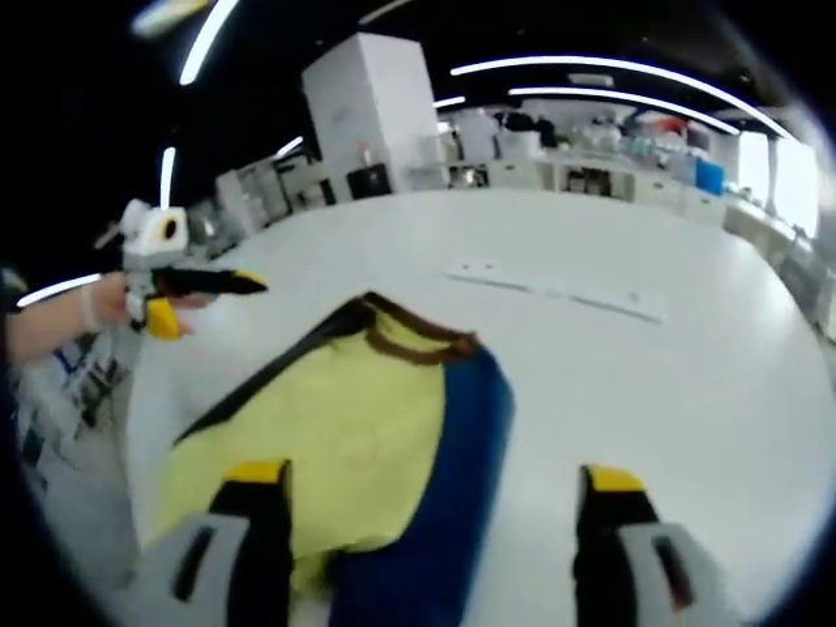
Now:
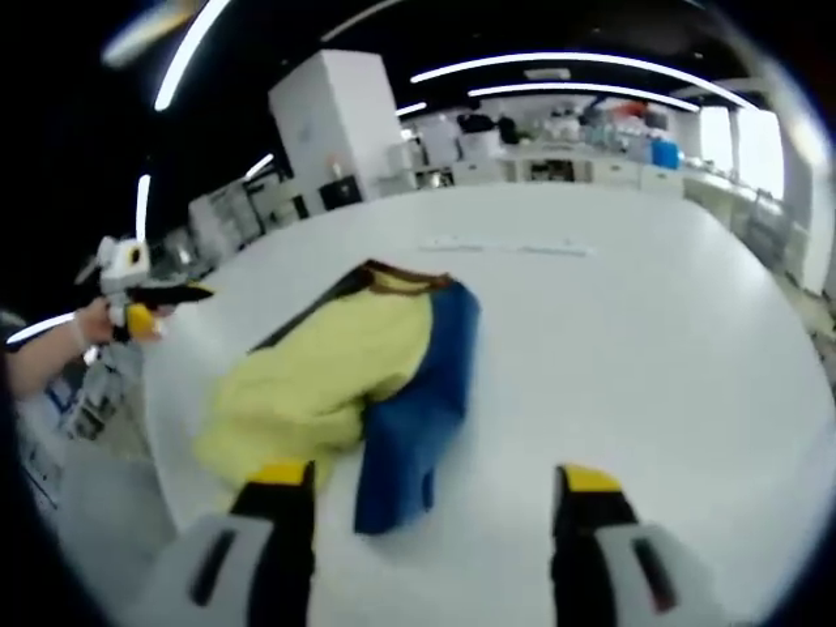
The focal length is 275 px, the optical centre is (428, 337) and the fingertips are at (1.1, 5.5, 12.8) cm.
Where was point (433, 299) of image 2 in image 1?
[447, 374]
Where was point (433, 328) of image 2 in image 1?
[446, 418]
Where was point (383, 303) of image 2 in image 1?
[382, 367]
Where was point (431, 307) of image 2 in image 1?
[445, 386]
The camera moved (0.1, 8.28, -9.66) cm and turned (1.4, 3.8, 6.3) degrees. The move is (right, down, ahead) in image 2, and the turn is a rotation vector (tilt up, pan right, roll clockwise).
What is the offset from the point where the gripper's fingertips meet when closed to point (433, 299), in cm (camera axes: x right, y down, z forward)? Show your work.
Same point in image 1: (447, 374)
Lens distortion: small
Without the rotation = (447, 374) rotated by (-1.4, -3.8, -6.3) degrees = (433, 379)
Disparity in y = 379 − 299 = 80 px
Pixels from centre = 379 − 337 = 42 px
Depth = (focal length × move down − pixels from centre × move ahead) / disparity = (275 × 8.28 − 42 × (-9.66)) / 80 = (2277 − (-405.72)) / 80 = 2682.72 / 80 = 33.5 cm
Right of the camera = (x − centre x) × depth / focal length = (433 − 428) × 33.5 / 275 = 0.6 cm
Down from the camera = (y − centre y) × depth / focal length = (299 − 337) × 33.5 / 275 = -4.6 cm
From the fingertips = (right, down, depth) − fingertips = (0.6, -4.6, 33.5) − (1.1, 5.5, 12.8) = (-0.5, -10.1, 20.7) cm
Between the fingers? no
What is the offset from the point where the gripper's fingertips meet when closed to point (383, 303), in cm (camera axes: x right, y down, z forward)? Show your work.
Same point in image 1: (382, 367)
Lens distortion: small
Without the rotation = (382, 367) rotated by (-1.4, -3.8, -6.3) degrees = (367, 380)
Disparity in y = 380 − 303 = 77 px
Pixels from centre = 380 − 337 = 43 px
Depth = (focal length × move down − pixels from centre × move ahead) / disparity = (275 × 8.28 − 43 × (-9.66)) / 77 = (2277 − (-415.38)) / 77 = 2692.38 / 77 = 35.0 cm
Right of the camera ≈ -5.9 cm
Down from the camera ≈ -4.4 cm
From the fingertips = (right, down, depth) − fingertips = (-5.9, -4.4, 35.0) − (1.1, 5.5, 12.8) = (-7.0, -9.9, 22.2) cm
Between the fingers? no
